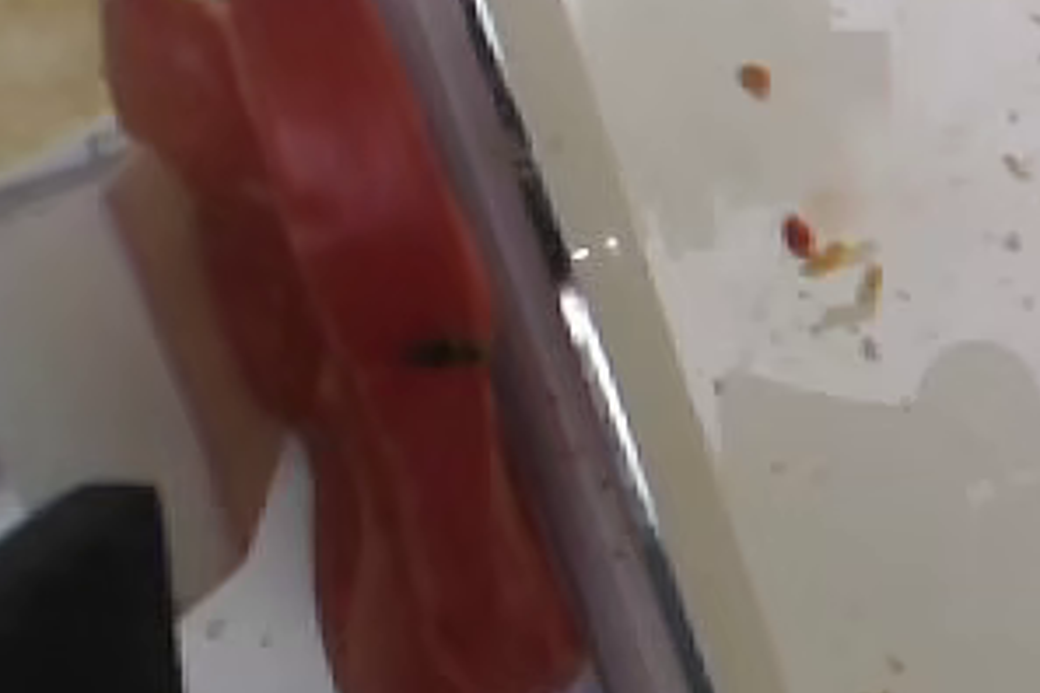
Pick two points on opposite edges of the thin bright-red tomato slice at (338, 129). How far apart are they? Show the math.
Real size ≈ 1.4 cm
Endpoints: (264, 159), (413, 100)
Apparent size = √((413 − 264)² + (159 − 100)²) = 160 px
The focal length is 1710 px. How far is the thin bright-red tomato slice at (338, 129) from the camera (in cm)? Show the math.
Distance = focal length × real size ÷ apparent size = 1710 × 1.4 ÷ 160 = 15.0 cm
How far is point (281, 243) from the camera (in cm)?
17.0
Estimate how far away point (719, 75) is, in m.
0.206
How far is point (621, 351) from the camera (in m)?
0.211
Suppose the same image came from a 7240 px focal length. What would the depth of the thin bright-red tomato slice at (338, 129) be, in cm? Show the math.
Distance = focal length × real size ÷ apparent size = 7240 × 1.4 ÷ 160 = 63.4 cm
